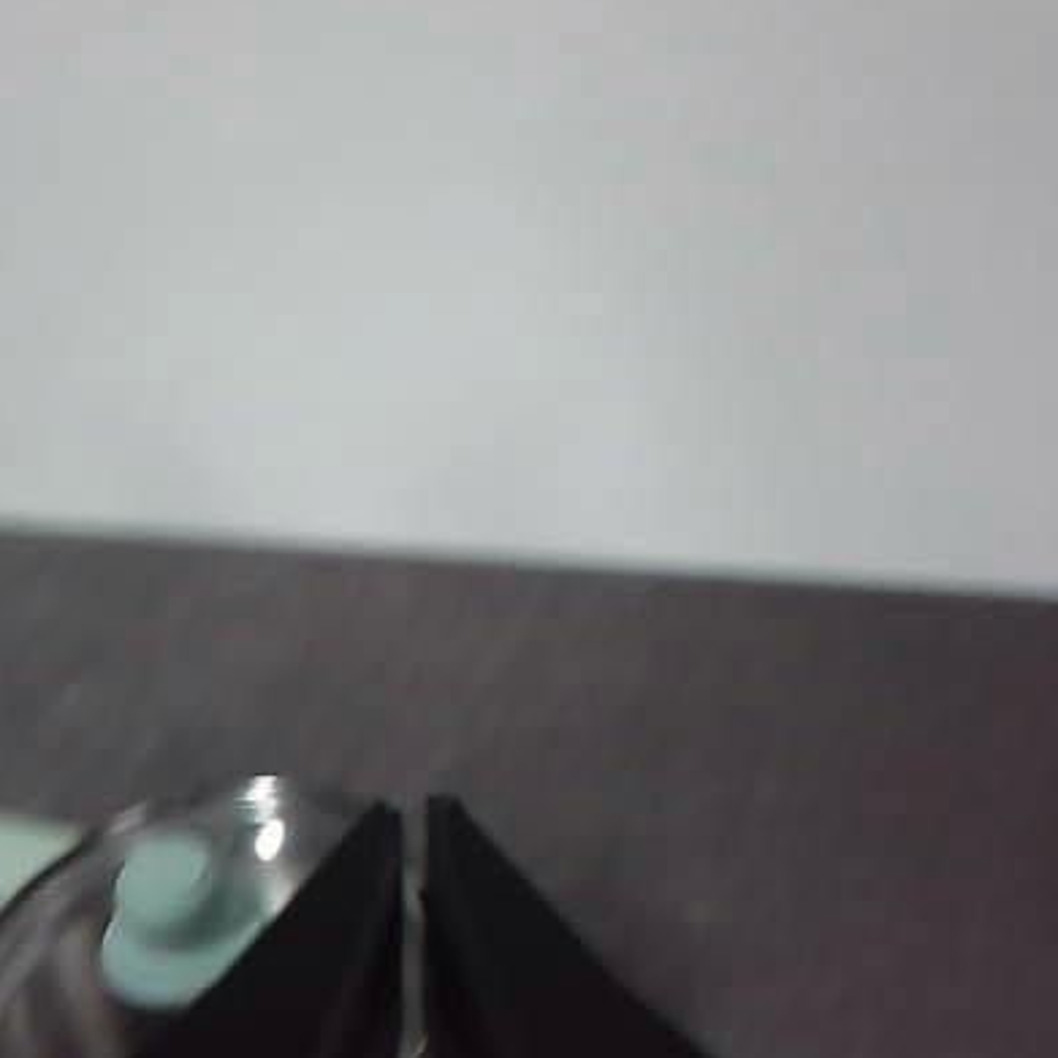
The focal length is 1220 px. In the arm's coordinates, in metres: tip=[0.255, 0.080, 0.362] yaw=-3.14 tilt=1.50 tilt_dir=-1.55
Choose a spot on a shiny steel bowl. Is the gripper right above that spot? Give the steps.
Shiny steel bowl: at (33, 1026)
Spot straight below the gripper: below the picture
Error right in the picture ~ -0.160 m
Error up in the picture ~ 0.192 m
Picture right, in the arm's axes = (cos(yaw), sin(yaw)) = (cos(-3.14), sin(-3.14)) = (-1.000, -0.002)
Picture up, in the arm's axes = (-sin(yaw), cos(yaw)) = (0.002, -1.000)
Move = error right * picture right + error up * picture up = -0.160 * (-1.000, -0.002) + 0.192 * (0.002, -1.000) = (0.160, -0.192) m
New position = tip + move = (0.255, 0.080) + (0.160, -0.192) = (0.415, -0.112) m
Length of the move = sqrt(0.160**2 + (-0.192)**2) = 0.250 m
Lined up (within 0.02 m)? 0.250 >= 0.02, so no
